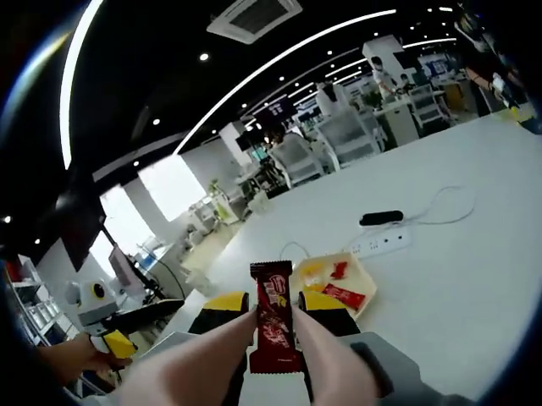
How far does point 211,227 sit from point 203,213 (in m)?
0.40

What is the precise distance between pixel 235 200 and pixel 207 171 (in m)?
2.41

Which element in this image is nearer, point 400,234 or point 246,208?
point 400,234

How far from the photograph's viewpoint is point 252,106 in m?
5.29

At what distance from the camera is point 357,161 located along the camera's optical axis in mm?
1520

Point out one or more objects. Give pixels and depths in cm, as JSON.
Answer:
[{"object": "dark red snack bar", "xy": [273, 326], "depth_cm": 9.5}, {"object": "tray", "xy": [367, 281], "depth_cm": 25.2}, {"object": "power strip", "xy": [381, 243], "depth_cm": 33.0}]

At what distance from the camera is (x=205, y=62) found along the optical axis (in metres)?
2.13

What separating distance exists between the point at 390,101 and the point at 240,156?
4678mm

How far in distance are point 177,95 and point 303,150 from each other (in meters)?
2.80

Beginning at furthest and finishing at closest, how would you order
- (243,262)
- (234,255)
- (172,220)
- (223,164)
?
(223,164)
(172,220)
(234,255)
(243,262)

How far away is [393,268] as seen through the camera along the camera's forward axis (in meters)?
0.26

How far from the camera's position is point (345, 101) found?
1590mm

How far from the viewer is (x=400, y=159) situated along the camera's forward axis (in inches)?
22.29

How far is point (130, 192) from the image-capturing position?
3.63 meters

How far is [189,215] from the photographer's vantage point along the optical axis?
438.9 centimetres

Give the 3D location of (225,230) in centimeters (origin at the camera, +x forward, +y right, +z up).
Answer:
(388.7, -106.8, -46.7)

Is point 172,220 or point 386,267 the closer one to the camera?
point 386,267

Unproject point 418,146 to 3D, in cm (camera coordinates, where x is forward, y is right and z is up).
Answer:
(55.2, 62.8, 27.2)
